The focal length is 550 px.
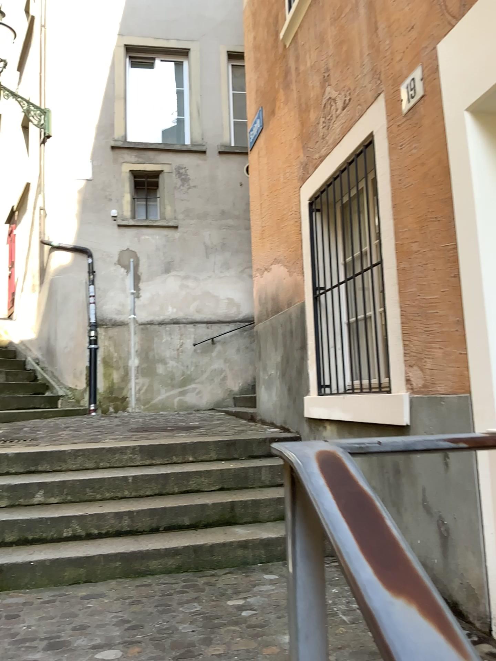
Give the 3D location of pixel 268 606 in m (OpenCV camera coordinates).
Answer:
(0.09, 1.23, 2.45)

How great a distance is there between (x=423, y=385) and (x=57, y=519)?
87.2 inches

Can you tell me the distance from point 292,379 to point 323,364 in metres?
0.48

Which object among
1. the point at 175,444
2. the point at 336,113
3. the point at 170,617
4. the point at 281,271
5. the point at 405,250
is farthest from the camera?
the point at 281,271

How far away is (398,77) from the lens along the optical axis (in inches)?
109

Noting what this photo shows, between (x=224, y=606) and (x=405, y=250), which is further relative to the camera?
(x=405, y=250)

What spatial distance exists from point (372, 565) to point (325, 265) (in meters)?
3.78

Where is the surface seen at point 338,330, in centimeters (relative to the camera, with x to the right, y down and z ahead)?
(63, 1, 391)

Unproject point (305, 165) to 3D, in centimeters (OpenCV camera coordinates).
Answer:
(40, -118, 401)

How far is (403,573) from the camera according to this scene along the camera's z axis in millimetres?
378

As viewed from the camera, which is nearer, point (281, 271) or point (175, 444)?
point (175, 444)

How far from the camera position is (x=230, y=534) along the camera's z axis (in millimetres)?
3172

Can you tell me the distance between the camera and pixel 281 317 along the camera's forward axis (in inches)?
183

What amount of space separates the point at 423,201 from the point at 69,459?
2.85 metres

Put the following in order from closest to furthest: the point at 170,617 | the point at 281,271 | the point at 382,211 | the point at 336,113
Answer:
the point at 170,617 < the point at 382,211 < the point at 336,113 < the point at 281,271

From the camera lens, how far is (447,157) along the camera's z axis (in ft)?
7.58

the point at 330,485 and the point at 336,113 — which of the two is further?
the point at 336,113

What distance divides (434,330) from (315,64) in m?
2.37

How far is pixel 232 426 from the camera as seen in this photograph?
4.38 m

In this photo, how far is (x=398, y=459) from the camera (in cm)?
284

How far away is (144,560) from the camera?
3006 mm

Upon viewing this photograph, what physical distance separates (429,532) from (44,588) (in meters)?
1.89

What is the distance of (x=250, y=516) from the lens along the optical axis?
135 inches
